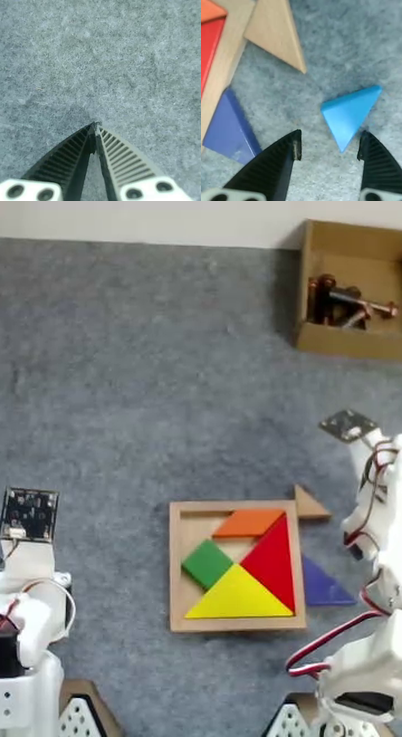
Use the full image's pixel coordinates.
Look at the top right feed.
does the light blue triangle at pixel <349, 115> exceed 20 cm in distance from the camera No
What distance separates pixel <230, 115> from the light blue triangle at pixel <349, 115>? Approximately 7.1 cm
So how far away from us is pixel <230, 193> in this picture? Approximately 7.4 cm
Let me check the distance from pixel <380, 25> to pixel <374, 45>. Approximately 1.0 cm
